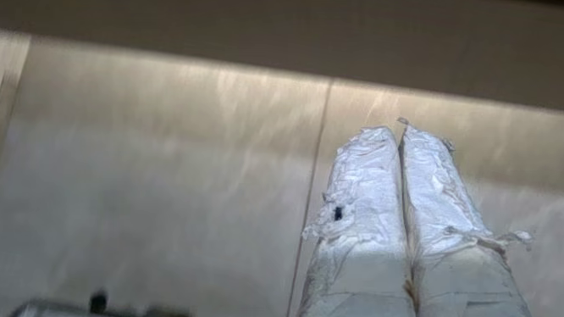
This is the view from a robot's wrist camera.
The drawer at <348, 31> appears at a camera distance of 0.60m.
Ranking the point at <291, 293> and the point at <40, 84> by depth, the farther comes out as the point at <40, 84>.
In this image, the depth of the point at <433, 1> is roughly 0.50m.
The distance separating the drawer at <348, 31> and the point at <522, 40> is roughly 0.18m.
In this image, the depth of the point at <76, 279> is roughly 0.96m.
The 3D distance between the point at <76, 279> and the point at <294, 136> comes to 0.44m.
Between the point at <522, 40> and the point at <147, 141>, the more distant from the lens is the point at <147, 141>.
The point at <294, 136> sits 0.95m from the camera.
